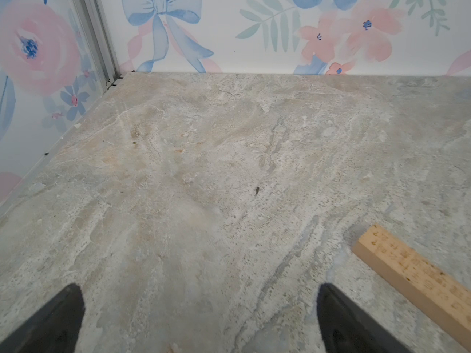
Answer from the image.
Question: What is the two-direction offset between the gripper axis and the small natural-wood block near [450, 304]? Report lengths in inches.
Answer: 5.9 inches right / 2.0 inches down

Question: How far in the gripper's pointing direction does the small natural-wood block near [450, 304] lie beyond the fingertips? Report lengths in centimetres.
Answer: 3.0 centimetres

